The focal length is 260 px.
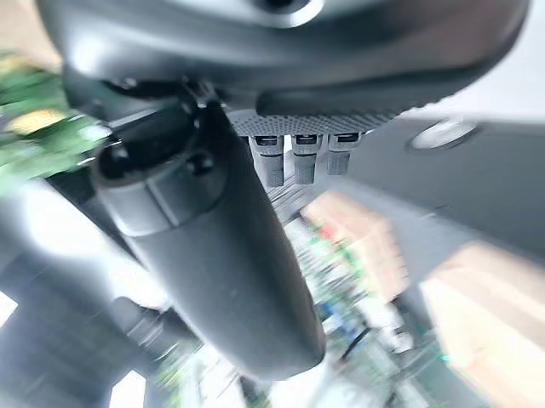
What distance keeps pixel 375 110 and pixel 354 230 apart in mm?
837

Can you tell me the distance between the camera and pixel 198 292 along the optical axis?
0.236 ft

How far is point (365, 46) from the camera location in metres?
0.049

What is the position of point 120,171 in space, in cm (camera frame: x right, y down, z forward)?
(-3.3, -0.9, 5.7)

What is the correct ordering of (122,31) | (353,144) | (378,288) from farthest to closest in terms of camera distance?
(378,288) > (353,144) > (122,31)

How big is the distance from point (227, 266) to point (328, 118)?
0.167 feet

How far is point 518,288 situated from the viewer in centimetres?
39.2

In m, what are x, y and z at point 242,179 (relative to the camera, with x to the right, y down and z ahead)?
(-0.007, -0.008, 0.067)

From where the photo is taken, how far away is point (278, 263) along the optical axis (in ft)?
0.267

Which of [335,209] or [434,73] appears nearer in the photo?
[434,73]

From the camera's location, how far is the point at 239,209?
67mm

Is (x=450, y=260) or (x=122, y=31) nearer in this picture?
(x=122, y=31)

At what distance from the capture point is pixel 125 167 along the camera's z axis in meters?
0.057

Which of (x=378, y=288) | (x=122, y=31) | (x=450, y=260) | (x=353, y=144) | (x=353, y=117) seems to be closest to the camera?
(x=122, y=31)

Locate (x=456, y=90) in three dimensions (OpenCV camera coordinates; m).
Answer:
(0.047, -0.030, 0.064)

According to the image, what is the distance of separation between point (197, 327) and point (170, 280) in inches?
0.77

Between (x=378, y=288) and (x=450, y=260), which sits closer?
(x=450, y=260)

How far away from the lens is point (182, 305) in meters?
0.074

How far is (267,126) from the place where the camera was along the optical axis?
8.3 cm

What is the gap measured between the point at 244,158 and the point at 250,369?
0.071 m

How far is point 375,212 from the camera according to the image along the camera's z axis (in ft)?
2.744

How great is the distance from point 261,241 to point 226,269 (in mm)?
12

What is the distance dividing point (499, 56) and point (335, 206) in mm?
969
